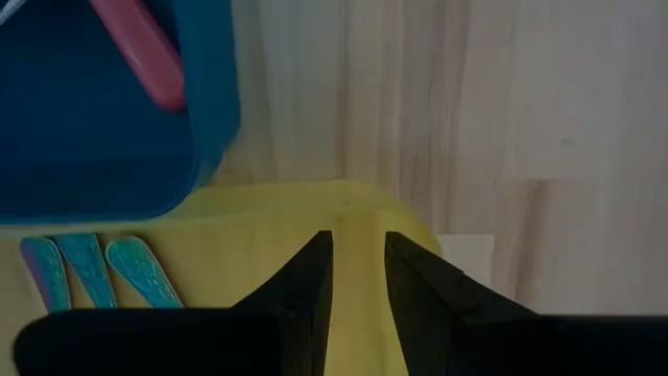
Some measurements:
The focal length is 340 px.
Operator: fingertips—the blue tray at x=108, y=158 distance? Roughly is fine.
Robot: Approximately 12cm.
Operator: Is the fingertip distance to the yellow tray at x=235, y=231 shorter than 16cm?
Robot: yes
